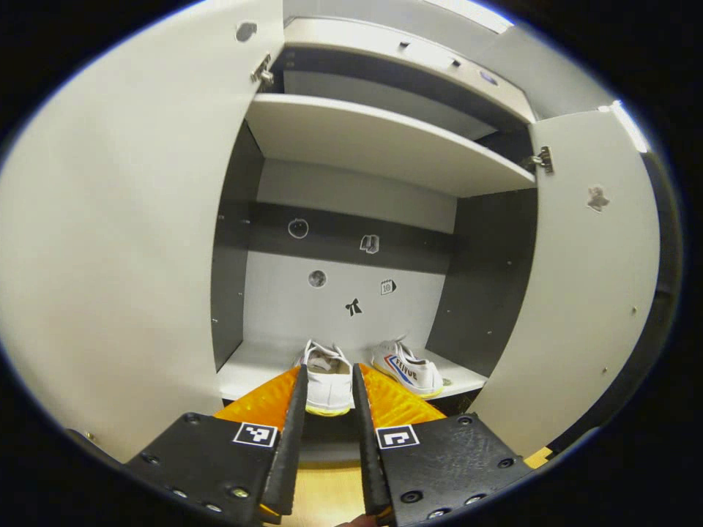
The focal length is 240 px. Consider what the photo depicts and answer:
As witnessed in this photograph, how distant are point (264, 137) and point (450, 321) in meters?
0.58

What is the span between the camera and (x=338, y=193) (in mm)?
478

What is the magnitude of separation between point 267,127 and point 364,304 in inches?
17.90

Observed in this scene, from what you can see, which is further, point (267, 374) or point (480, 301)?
point (480, 301)

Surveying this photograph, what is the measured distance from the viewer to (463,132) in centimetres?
40.9

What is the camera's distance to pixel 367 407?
9.1 centimetres

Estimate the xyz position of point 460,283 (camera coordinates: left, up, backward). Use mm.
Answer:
(-254, -52, -499)

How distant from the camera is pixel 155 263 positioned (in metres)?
0.11

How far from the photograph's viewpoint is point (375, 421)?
0.258ft

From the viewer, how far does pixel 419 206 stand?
52.2 centimetres

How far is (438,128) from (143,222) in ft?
1.12

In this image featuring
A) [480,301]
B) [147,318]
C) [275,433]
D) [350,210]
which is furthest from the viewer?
[350,210]

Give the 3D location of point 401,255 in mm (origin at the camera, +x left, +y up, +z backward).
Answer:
(-117, 22, -534)

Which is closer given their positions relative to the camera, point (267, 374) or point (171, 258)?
point (171, 258)

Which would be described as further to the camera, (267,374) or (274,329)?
(274,329)

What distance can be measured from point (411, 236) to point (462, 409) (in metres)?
0.46

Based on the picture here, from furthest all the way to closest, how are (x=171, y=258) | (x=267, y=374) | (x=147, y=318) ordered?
1. (x=267, y=374)
2. (x=171, y=258)
3. (x=147, y=318)

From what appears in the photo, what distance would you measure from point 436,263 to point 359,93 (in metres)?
0.47

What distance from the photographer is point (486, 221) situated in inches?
17.01

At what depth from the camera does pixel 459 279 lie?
1.664ft

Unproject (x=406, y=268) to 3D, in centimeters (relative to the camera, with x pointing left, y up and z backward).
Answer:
(-13.1, -1.3, -54.3)

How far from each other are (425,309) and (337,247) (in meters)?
0.29

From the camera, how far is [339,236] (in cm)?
49.6
